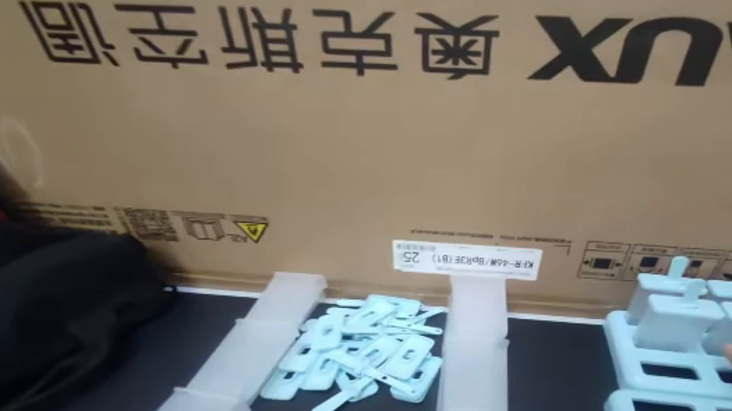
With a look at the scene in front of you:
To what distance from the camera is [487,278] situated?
40.5 cm

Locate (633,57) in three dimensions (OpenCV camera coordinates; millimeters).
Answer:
(184, -135, 297)

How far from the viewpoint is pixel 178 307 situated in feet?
1.650

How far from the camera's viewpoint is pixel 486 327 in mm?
354

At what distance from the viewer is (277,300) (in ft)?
1.455

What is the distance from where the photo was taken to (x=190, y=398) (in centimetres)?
32.7

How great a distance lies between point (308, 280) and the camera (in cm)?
47.3

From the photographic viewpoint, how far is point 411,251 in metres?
0.433

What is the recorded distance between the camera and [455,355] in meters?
0.335

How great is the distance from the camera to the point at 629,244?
0.367 meters

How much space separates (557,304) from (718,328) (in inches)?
6.08

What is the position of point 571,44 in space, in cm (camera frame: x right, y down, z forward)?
(14.1, -14.5, 30.5)

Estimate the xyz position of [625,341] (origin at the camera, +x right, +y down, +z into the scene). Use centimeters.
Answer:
(23.7, 16.5, 35.4)
